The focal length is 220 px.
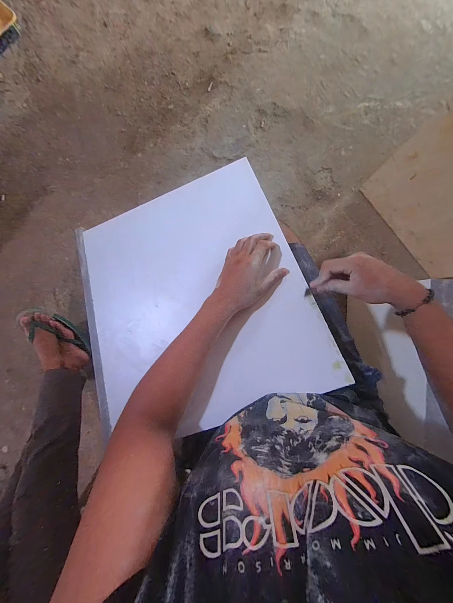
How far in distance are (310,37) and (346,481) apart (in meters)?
1.759

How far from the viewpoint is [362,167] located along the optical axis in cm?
103.8

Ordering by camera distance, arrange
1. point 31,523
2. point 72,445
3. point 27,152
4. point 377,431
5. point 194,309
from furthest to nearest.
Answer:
point 27,152 > point 72,445 > point 31,523 > point 194,309 > point 377,431

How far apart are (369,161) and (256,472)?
133.1 centimetres

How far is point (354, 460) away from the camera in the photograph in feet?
0.784

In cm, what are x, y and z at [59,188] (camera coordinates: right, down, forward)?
(-90.9, -61.9, 119.1)

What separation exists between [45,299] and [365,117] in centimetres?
184.5

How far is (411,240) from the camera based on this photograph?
0.943 meters

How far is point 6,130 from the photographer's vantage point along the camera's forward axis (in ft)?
4.055

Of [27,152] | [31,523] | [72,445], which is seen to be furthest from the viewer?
[27,152]

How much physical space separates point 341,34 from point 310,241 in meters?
1.034

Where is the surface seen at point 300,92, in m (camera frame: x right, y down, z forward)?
(0.361, -1.029, 1.072)

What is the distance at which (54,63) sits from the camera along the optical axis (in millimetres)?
1240

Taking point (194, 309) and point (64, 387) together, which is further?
point (64, 387)

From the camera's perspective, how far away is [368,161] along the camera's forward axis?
1.038 metres

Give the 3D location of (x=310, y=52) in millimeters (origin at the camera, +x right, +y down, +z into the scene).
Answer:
(414, -1229, 1078)

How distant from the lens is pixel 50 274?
3.754ft

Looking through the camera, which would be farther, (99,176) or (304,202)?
(99,176)

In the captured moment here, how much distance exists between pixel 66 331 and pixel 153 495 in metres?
1.018

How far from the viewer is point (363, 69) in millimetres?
1040

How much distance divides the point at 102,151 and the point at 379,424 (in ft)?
5.224

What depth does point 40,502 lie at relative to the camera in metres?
0.708

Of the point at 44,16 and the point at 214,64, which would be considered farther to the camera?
the point at 44,16
